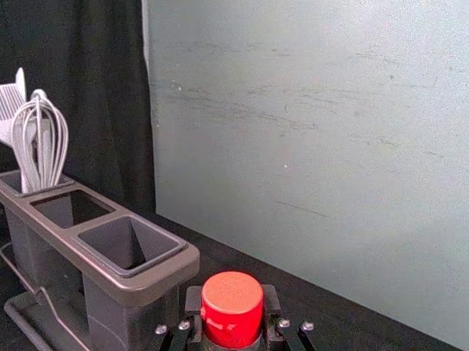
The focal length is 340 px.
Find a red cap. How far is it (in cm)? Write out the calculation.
Location: (231, 309)
Edges: (231, 271), (231, 349)
Size in the image = 349 - 271 = 78 px
Real size ≈ 3.0 cm
Depth = focal length * real size / size in the image = 340 * 3.0 / 78 = 13.1 cm
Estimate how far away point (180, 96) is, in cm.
90.2
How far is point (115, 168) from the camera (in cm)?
100.7
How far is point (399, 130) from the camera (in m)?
0.60
